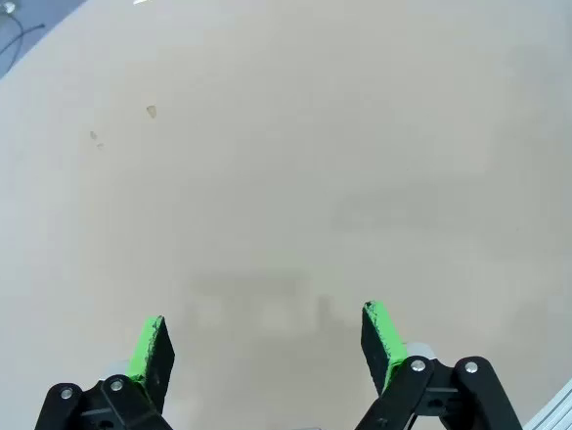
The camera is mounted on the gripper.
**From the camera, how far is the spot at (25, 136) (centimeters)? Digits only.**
28.7

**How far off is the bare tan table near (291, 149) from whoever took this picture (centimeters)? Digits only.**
26.2

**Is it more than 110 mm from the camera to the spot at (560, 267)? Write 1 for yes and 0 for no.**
1

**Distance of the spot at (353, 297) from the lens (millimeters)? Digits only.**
243

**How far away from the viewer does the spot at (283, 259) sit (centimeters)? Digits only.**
25.1

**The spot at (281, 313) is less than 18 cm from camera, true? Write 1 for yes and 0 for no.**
0

